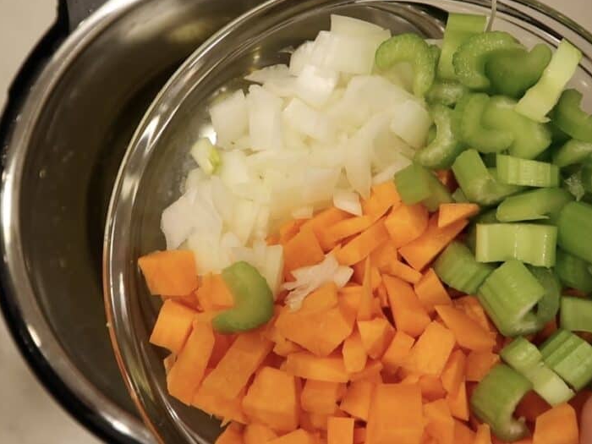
| the diced carrot near [191, 364] actual length | 3.1cm |
| max dimension of the green celery piece near [550, 83] | 3.1cm |
| the chopped celery near [517, 243] estimated length | 2.9cm |
| true width of the green celery piece near [550, 83] | 0.9cm |
| grip width for the chopped celery near [517, 243] | 1.3cm |
| gripper opening for the diced carrot near [191, 364] | 1.2cm |
